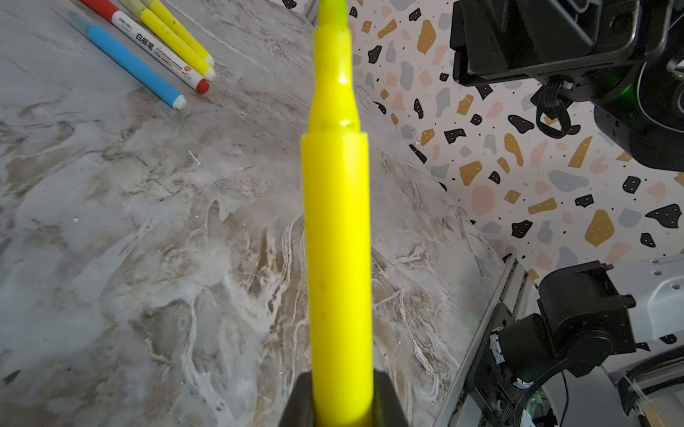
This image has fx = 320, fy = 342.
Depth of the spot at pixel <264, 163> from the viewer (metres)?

0.357 metres from the camera.

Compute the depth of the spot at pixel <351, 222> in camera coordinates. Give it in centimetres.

It's roughly 6.4 centimetres from the lens.

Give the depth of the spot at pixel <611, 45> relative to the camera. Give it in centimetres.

Close to 14.1 centimetres.

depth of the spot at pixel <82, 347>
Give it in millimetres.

Looks like 174 millimetres.

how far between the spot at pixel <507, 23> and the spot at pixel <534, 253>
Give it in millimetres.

Estimated: 617 millimetres.

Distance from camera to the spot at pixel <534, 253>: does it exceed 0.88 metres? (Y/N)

N

